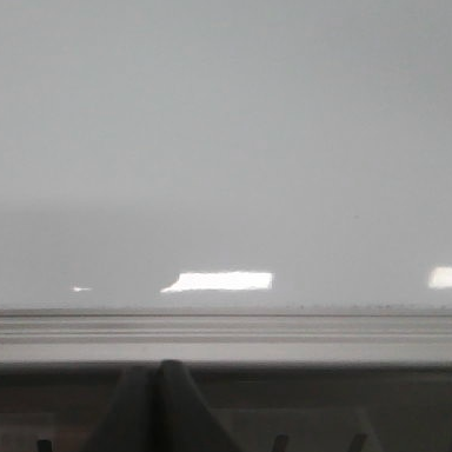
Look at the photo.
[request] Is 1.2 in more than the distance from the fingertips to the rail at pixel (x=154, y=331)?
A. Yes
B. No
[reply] B.
